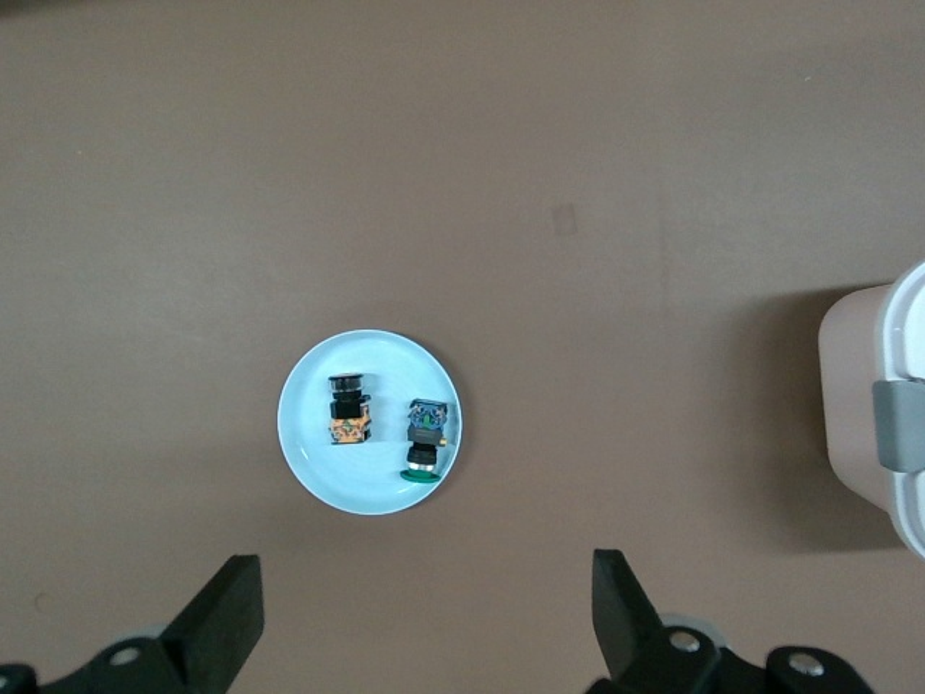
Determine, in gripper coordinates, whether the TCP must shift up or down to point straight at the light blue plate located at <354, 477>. You'd move down.
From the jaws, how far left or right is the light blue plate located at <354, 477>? Close to 0.105 m to the left.
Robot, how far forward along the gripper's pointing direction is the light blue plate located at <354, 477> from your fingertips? Around 0.400 m to go.
